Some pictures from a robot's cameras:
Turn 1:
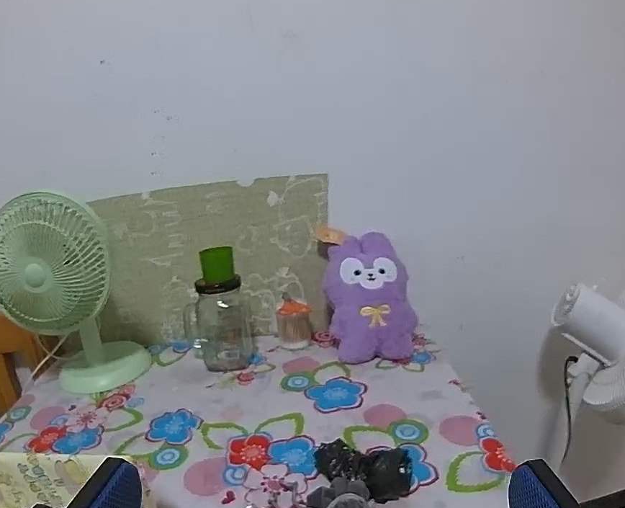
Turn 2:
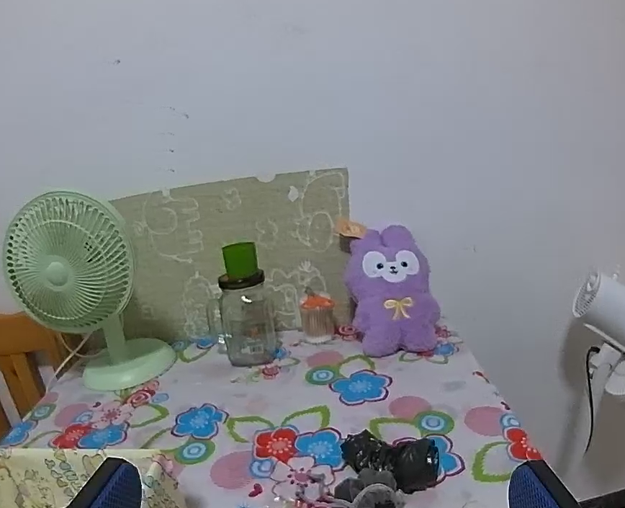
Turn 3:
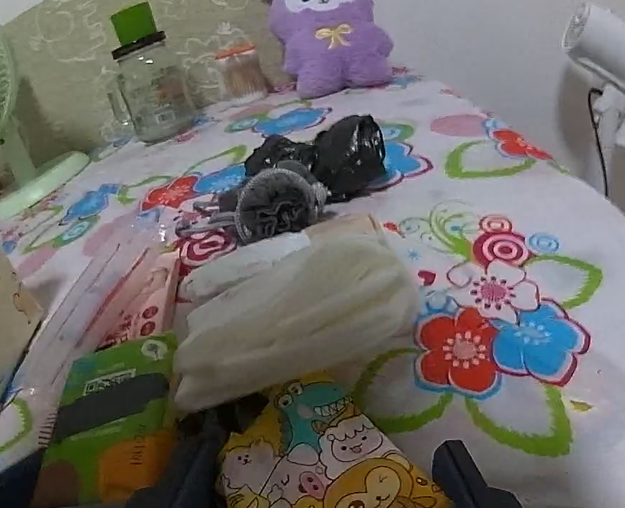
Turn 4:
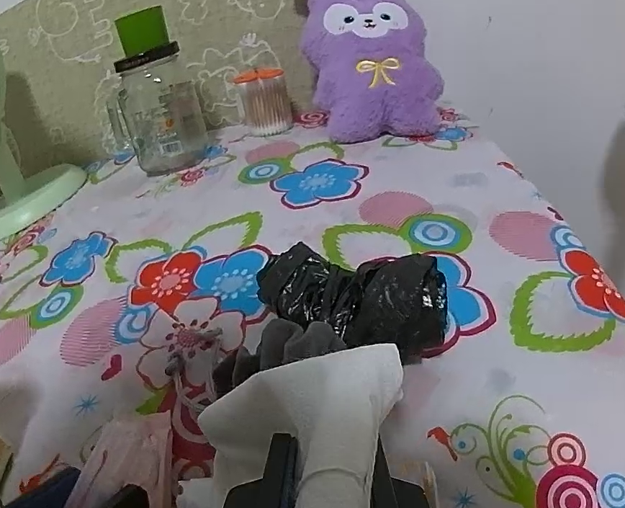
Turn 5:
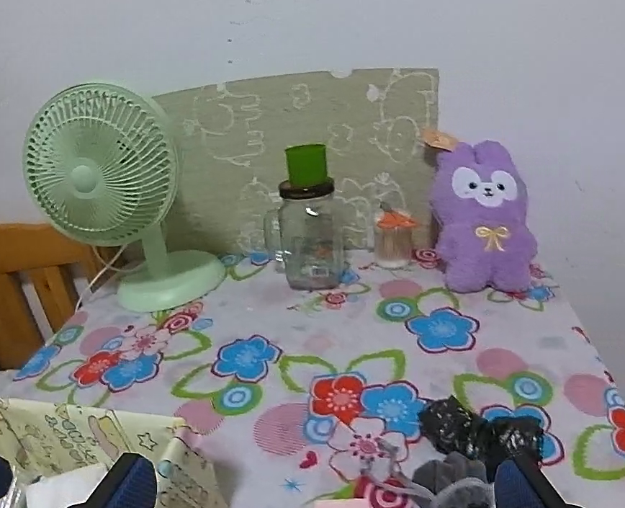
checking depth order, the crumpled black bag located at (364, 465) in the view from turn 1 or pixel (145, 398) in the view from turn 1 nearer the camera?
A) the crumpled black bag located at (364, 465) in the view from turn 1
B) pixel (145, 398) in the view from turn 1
A
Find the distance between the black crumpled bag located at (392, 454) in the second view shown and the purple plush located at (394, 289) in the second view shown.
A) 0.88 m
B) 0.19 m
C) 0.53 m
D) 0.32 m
D
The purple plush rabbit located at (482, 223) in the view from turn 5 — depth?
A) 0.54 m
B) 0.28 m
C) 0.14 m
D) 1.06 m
A
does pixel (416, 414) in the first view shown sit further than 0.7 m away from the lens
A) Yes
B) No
B
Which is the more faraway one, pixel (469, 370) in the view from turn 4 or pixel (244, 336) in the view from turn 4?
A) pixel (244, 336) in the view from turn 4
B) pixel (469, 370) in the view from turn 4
A
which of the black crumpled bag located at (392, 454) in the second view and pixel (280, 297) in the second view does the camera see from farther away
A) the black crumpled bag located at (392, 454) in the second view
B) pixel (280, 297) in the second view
B
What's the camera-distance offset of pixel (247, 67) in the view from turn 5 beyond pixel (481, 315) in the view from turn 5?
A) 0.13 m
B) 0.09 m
A
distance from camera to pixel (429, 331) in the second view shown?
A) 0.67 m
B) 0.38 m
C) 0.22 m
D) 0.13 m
A
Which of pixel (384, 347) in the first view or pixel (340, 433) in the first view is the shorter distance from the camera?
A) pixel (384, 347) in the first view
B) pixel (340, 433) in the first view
B
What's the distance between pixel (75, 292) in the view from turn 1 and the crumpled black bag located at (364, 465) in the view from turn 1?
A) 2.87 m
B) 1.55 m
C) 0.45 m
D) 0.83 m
C
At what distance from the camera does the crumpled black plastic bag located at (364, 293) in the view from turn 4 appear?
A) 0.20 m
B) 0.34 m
A
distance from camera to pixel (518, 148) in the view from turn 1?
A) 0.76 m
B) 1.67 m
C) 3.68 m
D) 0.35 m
A
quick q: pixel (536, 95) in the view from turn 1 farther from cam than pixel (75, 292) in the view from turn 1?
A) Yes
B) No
A
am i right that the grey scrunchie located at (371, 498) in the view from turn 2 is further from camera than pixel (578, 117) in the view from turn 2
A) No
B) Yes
A
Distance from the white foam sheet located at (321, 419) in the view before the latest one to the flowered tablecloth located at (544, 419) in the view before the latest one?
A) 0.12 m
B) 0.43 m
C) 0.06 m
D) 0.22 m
A
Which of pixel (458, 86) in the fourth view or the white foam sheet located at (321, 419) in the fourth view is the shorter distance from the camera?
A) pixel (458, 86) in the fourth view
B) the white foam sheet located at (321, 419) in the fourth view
B
